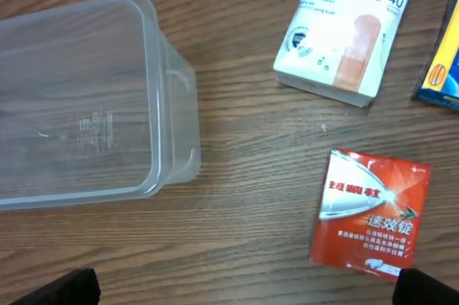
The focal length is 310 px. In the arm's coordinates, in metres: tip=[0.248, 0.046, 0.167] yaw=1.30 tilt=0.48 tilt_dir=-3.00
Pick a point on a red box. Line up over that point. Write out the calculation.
Red box: at (375, 185)
Spot straight below the gripper: (285, 214)
Error right in the picture ≈ 0.067 m
Error up in the picture ≈ 0.027 m
Picture right, in the arm's axes = (cos(yaw), sin(yaw)) = (cos(1.30), sin(1.30)) = (0.267, 0.964)
Picture up, in the arm's axes = (-sin(yaw), cos(yaw)) = (-0.964, 0.267)
Move = error right × picture right + error up × picture up = 0.067 × (0.267, 0.964) + 0.027 × (-0.964, 0.267) = (-0.008, 0.072) m
New position = tip + move = (0.248, 0.046) + (-0.008, 0.072) = (0.240, 0.118) m
Distance to move = √((-0.008)² + 0.072²) = 0.072 m
Lined up already (within 0.02 m)? 0.072 ≥ 0.02, so no
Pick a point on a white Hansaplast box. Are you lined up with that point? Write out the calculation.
White Hansaplast box: at (333, 54)
Spot straight below the gripper: (285, 214)
Error right in the picture ≈ 0.038 m
Error up in the picture ≈ 0.123 m
Picture right, in the arm's axes = (cos(yaw), sin(yaw)) = (cos(1.30), sin(1.30)) = (0.267, 0.964)
Picture up, in the arm's axes = (-sin(yaw), cos(yaw)) = (-0.964, 0.267)
Move = error right × picture right + error up × picture up = 0.038 × (0.267, 0.964) + 0.123 × (-0.964, 0.267) = (-0.108, 0.069) m
New position = tip + move = (0.248, 0.046) + (-0.108, 0.069) = (0.140, 0.115) m
Distance to move = √((-0.108)² + 0.069²) = 0.128 m
Lined up (within 0.02 m)? 0.128 ≥ 0.02, so no
